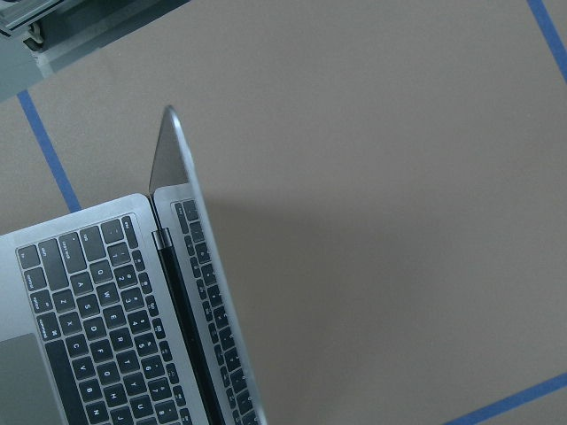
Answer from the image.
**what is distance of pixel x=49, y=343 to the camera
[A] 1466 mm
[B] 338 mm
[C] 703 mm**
[B]

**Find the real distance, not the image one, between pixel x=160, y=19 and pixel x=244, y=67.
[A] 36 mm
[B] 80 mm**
[B]

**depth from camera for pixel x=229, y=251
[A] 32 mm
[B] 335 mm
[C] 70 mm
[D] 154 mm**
[B]

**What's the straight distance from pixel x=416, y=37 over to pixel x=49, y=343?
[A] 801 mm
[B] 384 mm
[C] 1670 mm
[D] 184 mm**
[B]

